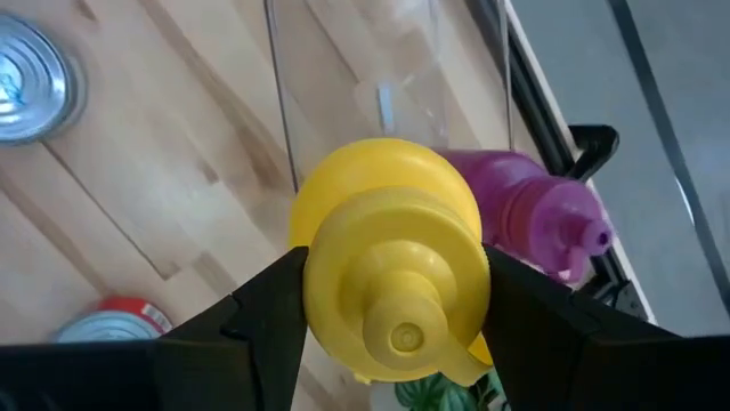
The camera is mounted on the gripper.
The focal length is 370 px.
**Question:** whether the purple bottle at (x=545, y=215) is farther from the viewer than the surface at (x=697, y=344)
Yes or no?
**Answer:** yes

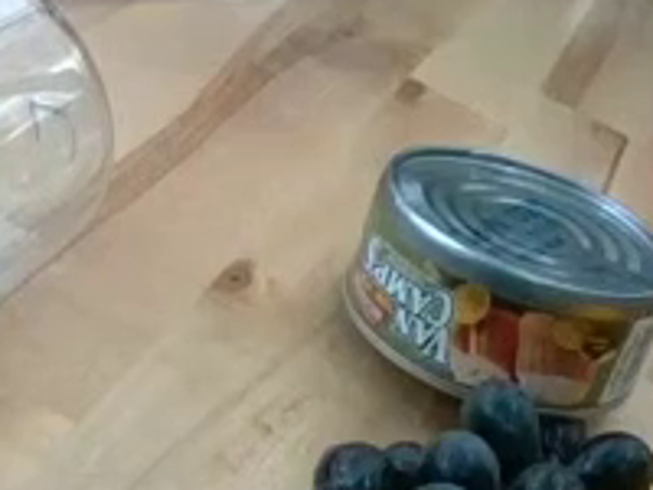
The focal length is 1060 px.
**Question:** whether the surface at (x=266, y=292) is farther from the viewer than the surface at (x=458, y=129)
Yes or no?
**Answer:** no

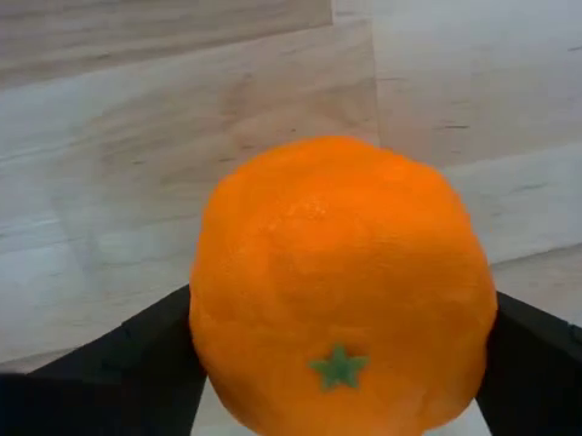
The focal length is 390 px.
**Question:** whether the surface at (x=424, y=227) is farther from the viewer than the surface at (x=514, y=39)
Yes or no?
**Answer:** no

